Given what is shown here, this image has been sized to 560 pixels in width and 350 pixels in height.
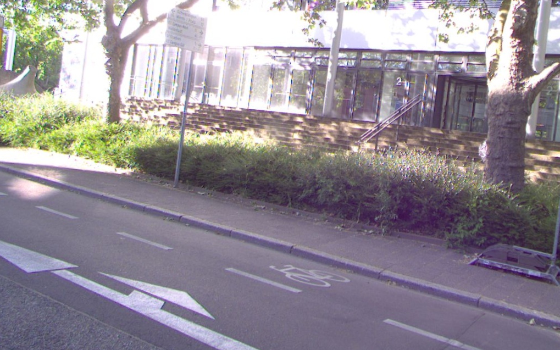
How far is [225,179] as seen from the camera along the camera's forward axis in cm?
1111

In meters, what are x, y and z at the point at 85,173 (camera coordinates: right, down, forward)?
(-4.21, -0.04, 12.43)

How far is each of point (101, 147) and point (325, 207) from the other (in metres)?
6.27

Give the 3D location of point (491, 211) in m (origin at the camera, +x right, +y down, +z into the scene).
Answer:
(3.15, 0.54, 7.86)

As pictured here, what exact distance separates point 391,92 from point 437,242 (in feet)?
54.1

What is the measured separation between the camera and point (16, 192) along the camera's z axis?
9.72 meters

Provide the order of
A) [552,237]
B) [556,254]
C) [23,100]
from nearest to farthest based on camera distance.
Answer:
[556,254] < [552,237] < [23,100]

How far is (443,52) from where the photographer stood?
21569 mm

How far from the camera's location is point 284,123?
20.4 m

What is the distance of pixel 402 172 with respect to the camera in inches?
350

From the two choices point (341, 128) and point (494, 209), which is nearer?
point (494, 209)

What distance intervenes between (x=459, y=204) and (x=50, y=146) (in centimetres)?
1094

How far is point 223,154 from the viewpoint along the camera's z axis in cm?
1200

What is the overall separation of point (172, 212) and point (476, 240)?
15.8 feet

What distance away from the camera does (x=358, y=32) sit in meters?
23.8

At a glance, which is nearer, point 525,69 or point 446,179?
point 525,69

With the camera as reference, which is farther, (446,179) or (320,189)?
(320,189)

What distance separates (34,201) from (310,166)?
15.0ft

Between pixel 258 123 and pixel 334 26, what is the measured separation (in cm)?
457

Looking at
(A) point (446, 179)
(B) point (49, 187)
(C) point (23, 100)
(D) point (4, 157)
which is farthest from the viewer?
(C) point (23, 100)

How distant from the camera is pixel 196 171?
1167 centimetres

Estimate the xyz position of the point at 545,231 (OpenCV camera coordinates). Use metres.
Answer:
(3.83, 0.78, 7.51)

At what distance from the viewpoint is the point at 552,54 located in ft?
61.7
